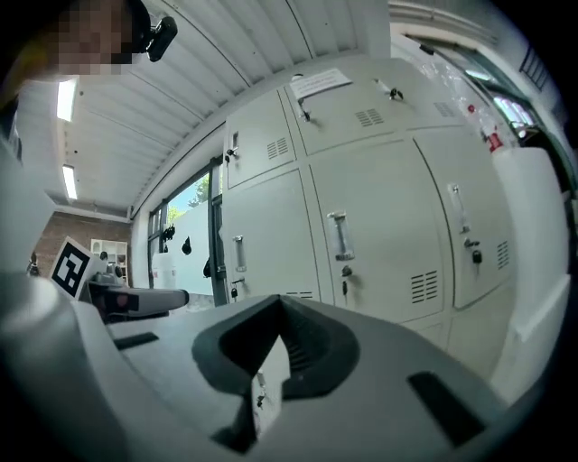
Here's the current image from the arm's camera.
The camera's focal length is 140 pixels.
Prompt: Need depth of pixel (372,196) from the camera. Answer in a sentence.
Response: The estimated depth of pixel (372,196) from the camera is 27.0 cm.

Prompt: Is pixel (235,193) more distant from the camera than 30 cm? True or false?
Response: true

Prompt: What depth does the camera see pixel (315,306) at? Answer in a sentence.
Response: The distance between the camera and pixel (315,306) comes out to 8.8 cm.

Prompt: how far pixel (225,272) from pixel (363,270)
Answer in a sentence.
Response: The straight-line distance between pixel (225,272) and pixel (363,270) is 138.8 cm.

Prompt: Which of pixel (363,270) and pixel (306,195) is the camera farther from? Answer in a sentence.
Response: Of pixel (363,270) and pixel (306,195), the one with the larger depth is pixel (306,195).

